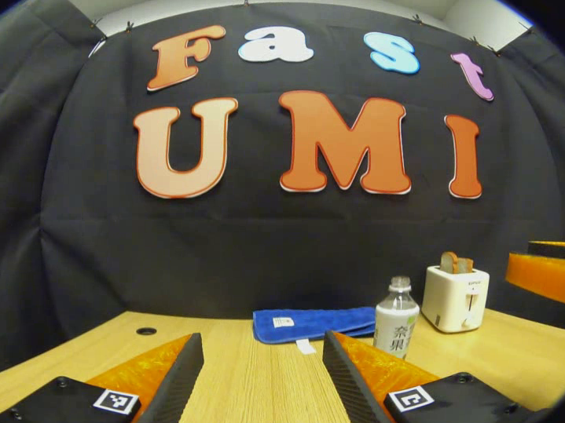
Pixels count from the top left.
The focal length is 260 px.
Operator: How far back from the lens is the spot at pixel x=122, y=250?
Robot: 63.8 cm.
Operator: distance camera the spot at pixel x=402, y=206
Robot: 64.7 cm.
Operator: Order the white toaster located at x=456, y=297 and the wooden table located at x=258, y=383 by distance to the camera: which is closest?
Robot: The wooden table.
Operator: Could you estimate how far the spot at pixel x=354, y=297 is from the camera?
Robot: 65.4 cm.
